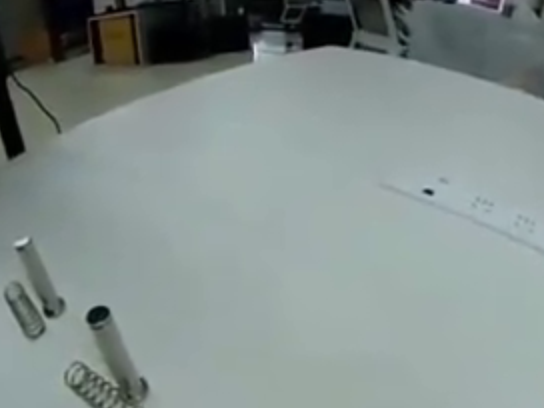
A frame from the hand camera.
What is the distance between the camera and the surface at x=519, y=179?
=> 40.3 cm
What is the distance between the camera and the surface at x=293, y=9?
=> 546.7 cm
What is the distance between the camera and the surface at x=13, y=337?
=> 23.2 cm
